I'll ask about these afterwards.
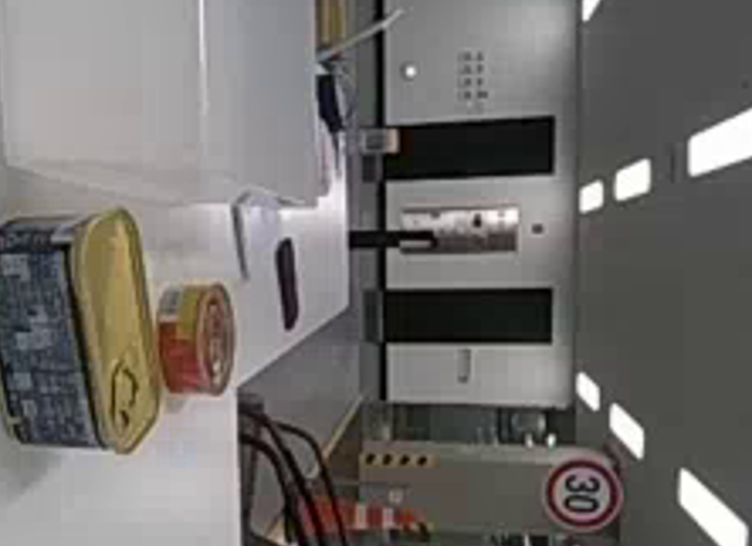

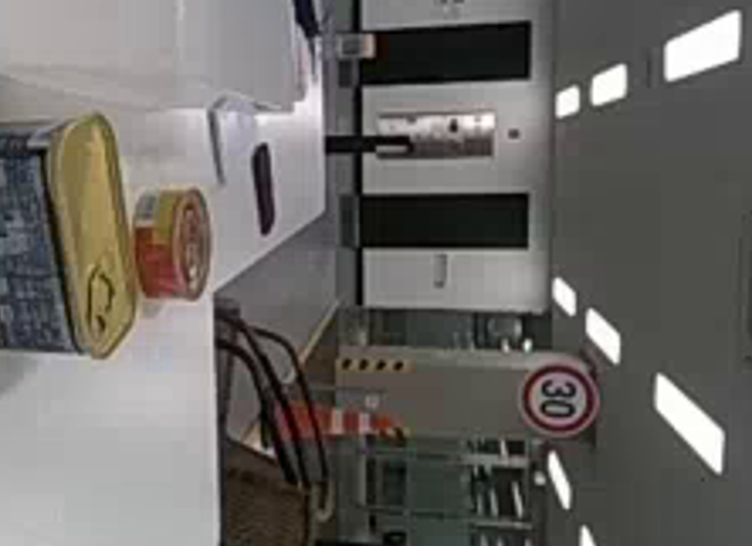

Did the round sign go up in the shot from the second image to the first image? no
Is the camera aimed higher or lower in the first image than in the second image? higher
